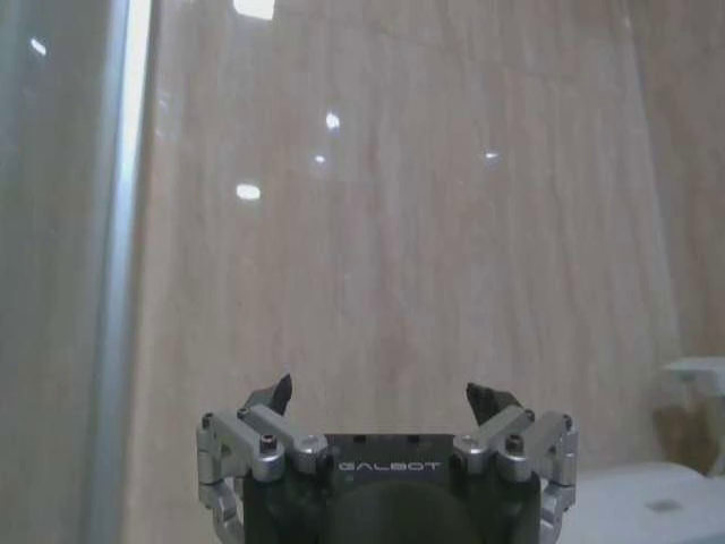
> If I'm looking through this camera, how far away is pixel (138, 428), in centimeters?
45.2 centimeters
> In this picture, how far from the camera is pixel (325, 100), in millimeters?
618 millimeters
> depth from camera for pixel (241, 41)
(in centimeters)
58.8 centimeters
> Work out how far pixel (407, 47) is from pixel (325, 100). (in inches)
7.7 inches
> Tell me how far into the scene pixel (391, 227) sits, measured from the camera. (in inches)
24.4 inches
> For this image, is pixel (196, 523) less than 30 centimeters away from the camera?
no
